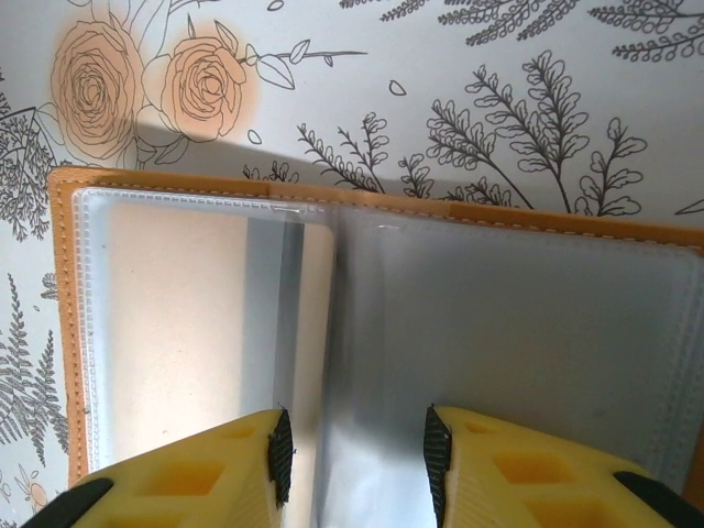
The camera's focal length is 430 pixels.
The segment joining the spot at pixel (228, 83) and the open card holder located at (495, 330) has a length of 8.6 cm.
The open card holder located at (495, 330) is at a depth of 8.3 cm.
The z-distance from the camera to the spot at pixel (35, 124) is 13.9 cm.
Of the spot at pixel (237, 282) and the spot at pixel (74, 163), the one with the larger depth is the spot at pixel (74, 163).
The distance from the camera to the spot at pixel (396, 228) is 8.7 cm.
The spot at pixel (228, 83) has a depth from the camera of 10.6 cm.
